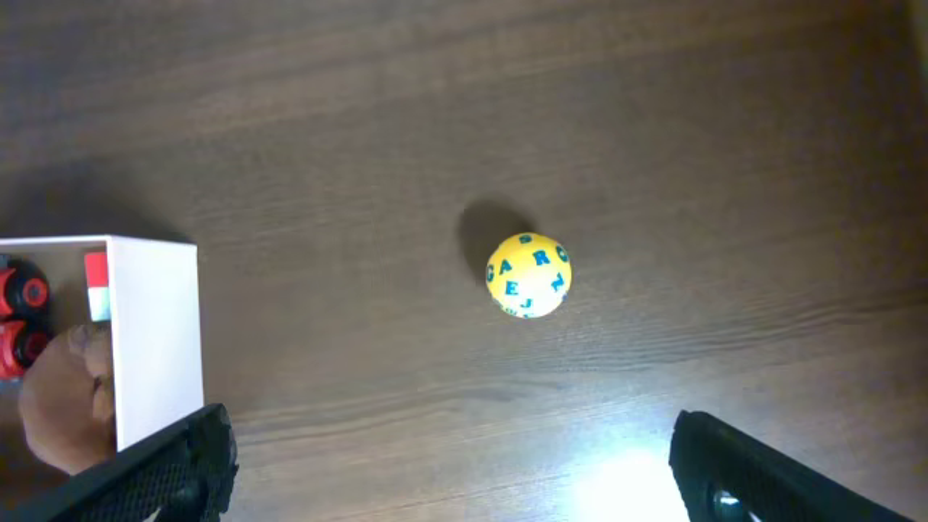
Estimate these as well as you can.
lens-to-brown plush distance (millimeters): 321
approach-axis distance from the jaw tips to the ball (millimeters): 235
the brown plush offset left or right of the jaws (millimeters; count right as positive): -273
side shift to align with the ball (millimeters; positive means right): 49
